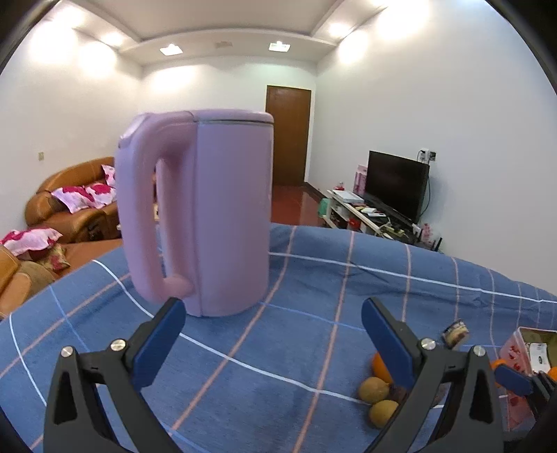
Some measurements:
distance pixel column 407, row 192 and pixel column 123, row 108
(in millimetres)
4580 millimetres.
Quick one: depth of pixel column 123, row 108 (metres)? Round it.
2.72 metres.
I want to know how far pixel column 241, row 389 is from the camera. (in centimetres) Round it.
15 centimetres.
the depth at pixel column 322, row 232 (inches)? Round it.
12 inches.
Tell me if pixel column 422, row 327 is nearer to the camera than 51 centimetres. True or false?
True.
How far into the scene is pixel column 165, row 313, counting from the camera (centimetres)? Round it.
9 centimetres.
